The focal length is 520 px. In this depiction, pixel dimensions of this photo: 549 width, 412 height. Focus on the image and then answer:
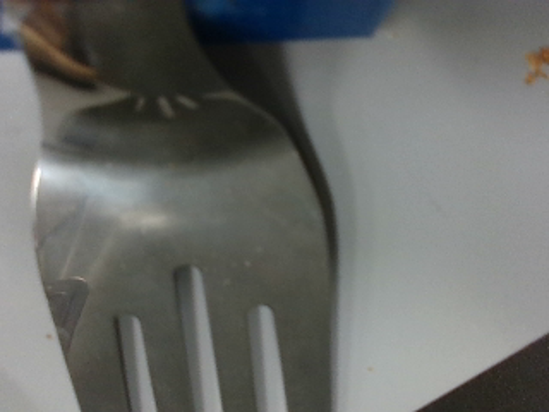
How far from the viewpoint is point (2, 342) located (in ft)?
0.287

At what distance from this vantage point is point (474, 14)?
6.9cm

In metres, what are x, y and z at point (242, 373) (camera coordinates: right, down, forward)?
(-0.007, 0.028, 0.088)

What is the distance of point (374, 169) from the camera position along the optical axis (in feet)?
0.252

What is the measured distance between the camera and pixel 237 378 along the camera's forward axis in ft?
0.291

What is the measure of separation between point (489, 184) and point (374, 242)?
1.9 centimetres

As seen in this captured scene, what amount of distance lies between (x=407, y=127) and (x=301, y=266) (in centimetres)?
2.6

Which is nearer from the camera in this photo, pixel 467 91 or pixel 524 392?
pixel 467 91

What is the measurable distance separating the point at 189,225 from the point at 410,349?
44mm

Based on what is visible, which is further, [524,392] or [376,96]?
[524,392]

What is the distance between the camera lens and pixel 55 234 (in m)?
0.077

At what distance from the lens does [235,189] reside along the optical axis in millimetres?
73

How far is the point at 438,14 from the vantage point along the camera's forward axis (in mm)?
69

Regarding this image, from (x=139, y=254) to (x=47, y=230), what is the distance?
0.045 feet

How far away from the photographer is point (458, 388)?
0.305 feet

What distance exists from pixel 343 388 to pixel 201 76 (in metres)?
0.060

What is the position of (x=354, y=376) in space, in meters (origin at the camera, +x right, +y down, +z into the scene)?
(0.013, 0.030, 0.092)

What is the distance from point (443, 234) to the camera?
81 mm

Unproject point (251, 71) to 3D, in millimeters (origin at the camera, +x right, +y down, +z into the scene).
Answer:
(-4, -18, 71)

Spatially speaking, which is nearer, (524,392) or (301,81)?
(301,81)
